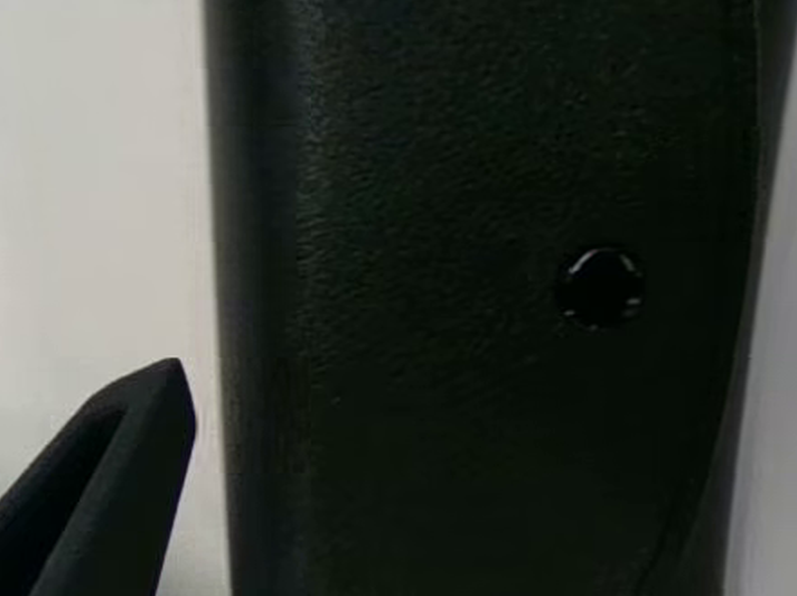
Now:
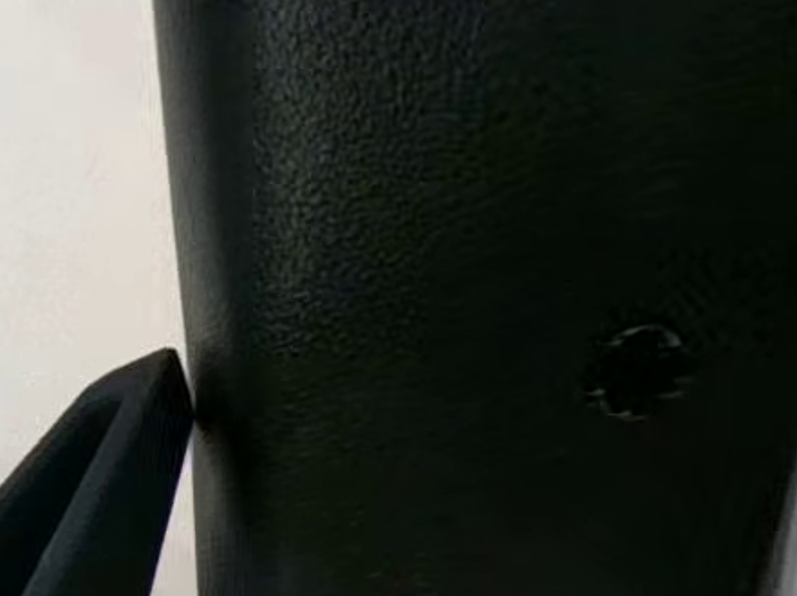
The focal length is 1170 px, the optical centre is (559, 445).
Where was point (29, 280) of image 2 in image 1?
[99, 266]
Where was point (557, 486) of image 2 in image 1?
[551, 407]
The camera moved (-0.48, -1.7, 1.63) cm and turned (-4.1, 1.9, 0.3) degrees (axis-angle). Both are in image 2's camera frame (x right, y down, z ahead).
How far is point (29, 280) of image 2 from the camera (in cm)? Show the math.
In image 1: (99, 266)
Lens distortion: small
Without the rotation = (99, 266) rotated by (4.1, -1.9, -0.3) degrees = (46, 179)
Disparity in y = 179 - 280 = -101 px
Pixels from centre = 179 - 445 = -266 px
Depth = (focal length * move down - pixels from centre * move ahead) / disparity = (1170 * (-1.7) - (-266) * 1.63) / (-101) = (-1989 - (-433.58)) / (-101) = -1555.42 / (-101) = 15.4 cm
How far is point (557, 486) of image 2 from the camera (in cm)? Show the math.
In image 1: (551, 407)
Lens distortion: small
Without the rotation = (551, 407) rotated by (4.1, -1.9, -0.3) degrees = (512, 323)
Disparity in y = 323 - 486 = -163 px
Pixels from centre = 323 - 445 = -122 px
Depth = (focal length * move down - pixels from centre * move ahead) / disparity = (1170 * (-1.7) - (-122) * 1.63) / (-163) = (-1989 - (-198.86)) / (-163) = -1790.14 / (-163) = 11.0 cm
